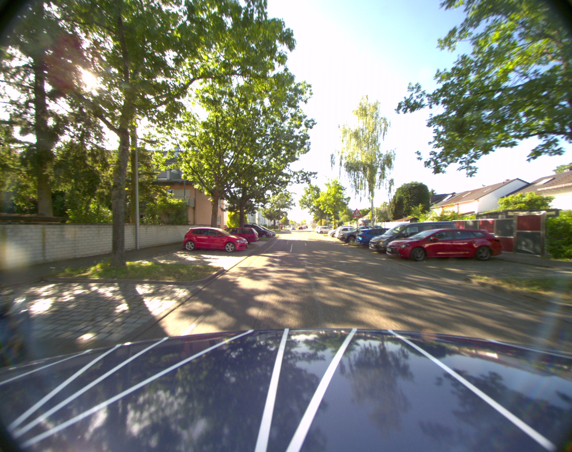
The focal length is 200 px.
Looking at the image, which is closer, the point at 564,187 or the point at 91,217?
the point at 91,217

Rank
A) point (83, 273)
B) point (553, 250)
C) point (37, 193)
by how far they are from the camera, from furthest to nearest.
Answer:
point (553, 250)
point (37, 193)
point (83, 273)

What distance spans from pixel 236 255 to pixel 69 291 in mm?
6952

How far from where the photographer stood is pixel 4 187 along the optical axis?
28.2 feet

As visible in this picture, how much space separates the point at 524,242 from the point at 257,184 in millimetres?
22567

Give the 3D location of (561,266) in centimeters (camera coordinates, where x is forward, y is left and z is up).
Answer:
(802, -1095, -151)

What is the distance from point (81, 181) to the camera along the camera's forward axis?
8.16 metres

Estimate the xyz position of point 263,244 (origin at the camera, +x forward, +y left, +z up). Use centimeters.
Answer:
(1859, 220, -155)

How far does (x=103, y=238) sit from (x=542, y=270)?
18.1 m

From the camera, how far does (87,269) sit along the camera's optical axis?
7.15m

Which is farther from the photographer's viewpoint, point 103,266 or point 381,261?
point 381,261

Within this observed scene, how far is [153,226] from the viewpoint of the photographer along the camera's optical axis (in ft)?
42.2

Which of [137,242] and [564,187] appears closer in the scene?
[137,242]

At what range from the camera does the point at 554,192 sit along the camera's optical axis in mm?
23203

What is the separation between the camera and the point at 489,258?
8.68m

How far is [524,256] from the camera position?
9717mm

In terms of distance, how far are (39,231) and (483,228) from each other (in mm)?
20758

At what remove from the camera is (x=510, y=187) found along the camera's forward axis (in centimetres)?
2989

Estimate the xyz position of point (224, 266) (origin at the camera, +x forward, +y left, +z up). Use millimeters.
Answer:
(8696, 2732, -1631)

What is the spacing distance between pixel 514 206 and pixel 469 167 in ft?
76.1

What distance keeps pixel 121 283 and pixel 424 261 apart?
1126cm

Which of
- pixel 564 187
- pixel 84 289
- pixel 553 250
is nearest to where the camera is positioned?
pixel 84 289

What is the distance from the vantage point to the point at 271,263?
358 inches
